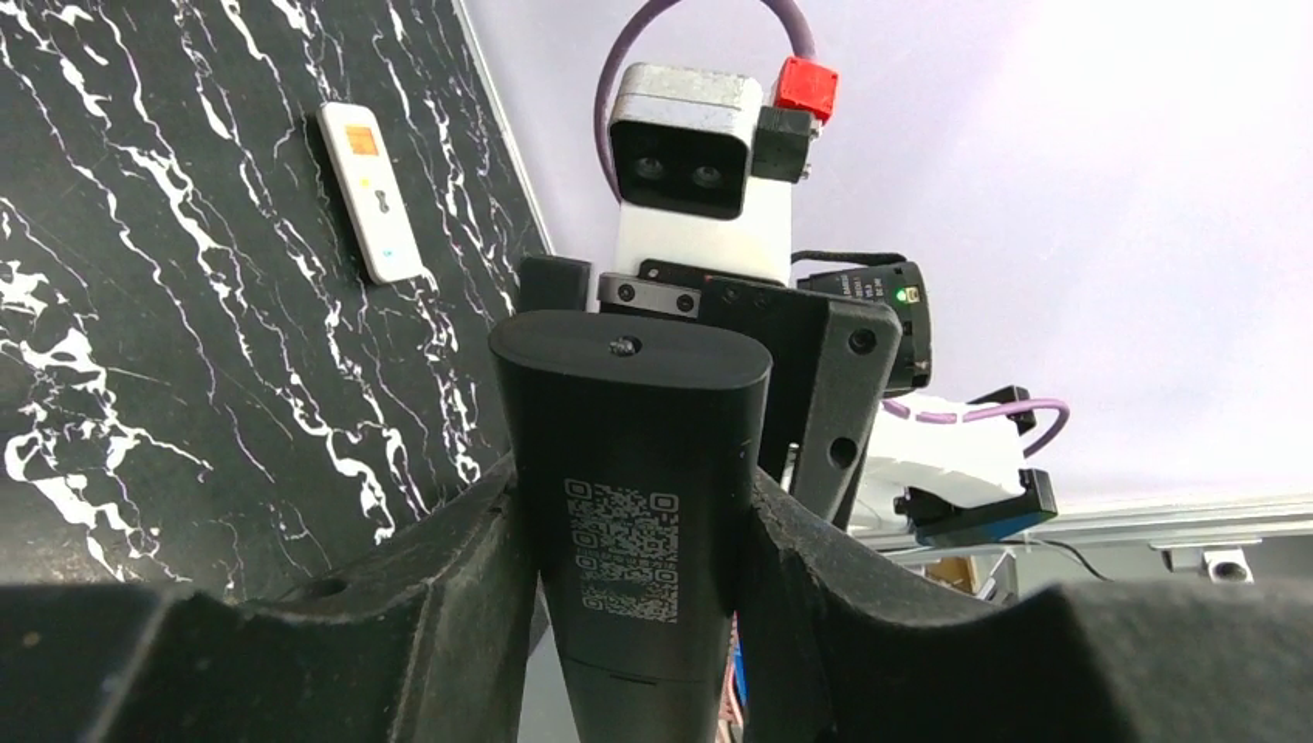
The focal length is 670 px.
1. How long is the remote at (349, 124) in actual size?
Around 13.2 centimetres, longest side.
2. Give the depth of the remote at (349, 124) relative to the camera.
Maybe 48.4 centimetres.
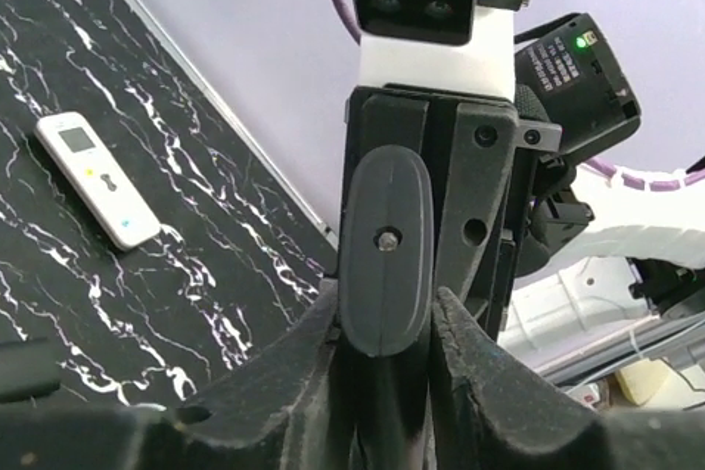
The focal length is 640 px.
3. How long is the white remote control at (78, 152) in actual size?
Around 13.4 centimetres, longest side.
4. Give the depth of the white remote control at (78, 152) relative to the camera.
Maybe 54.6 centimetres.
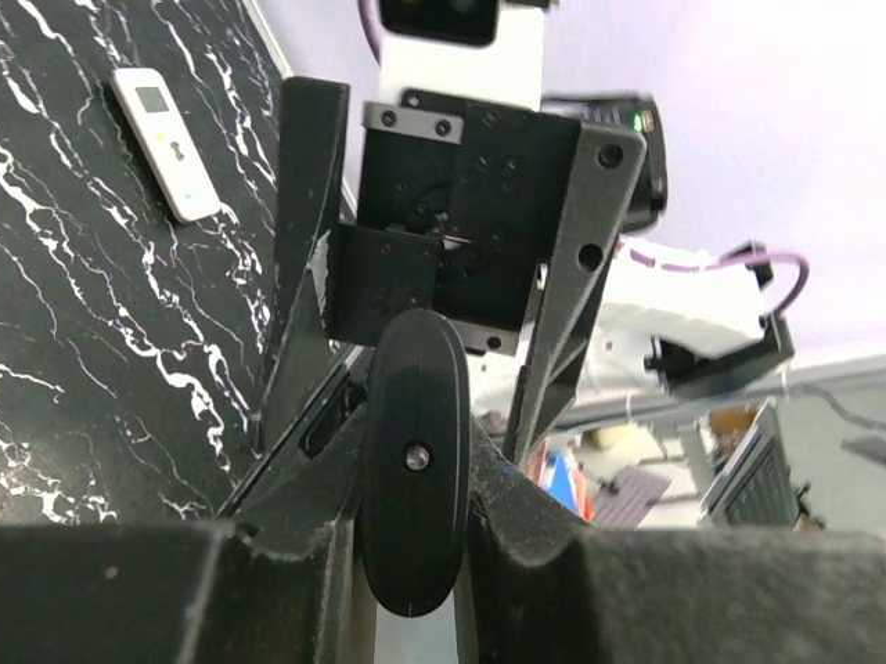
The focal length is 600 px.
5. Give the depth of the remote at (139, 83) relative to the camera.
Maybe 49.7 centimetres.
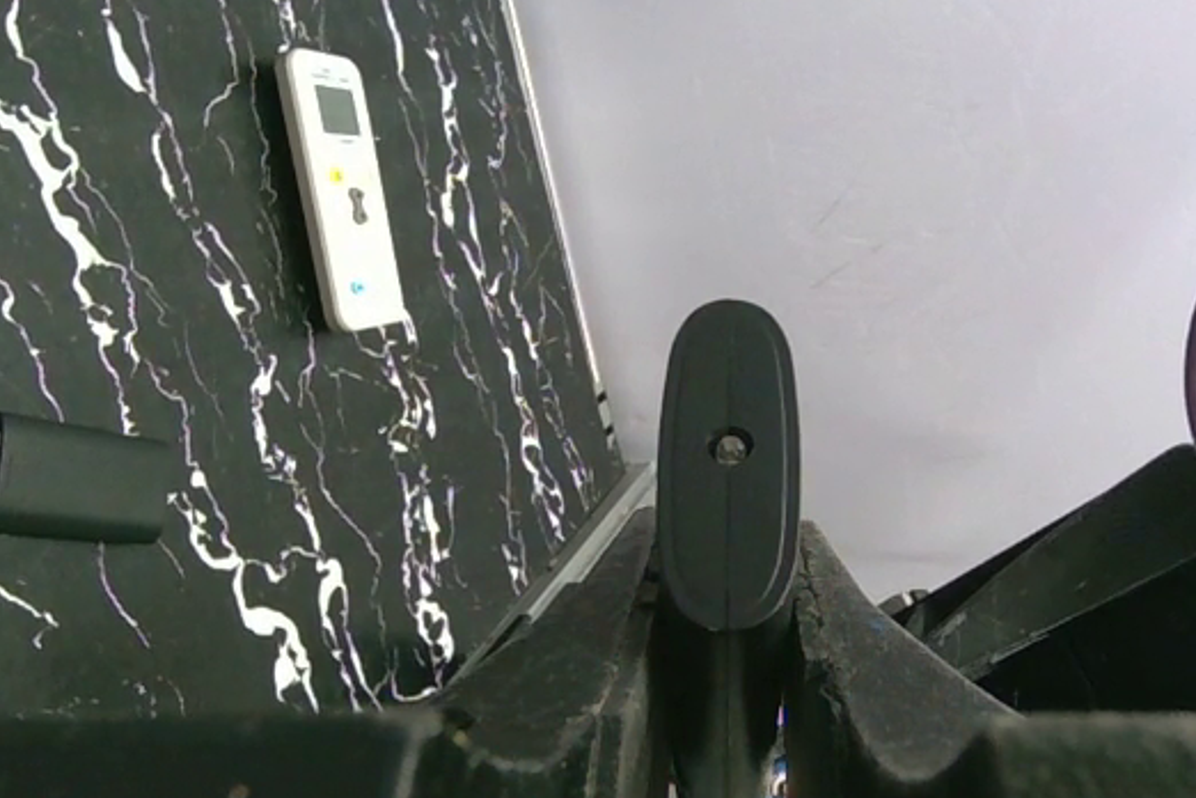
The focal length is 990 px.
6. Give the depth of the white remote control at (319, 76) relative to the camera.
Maybe 46.4 centimetres.
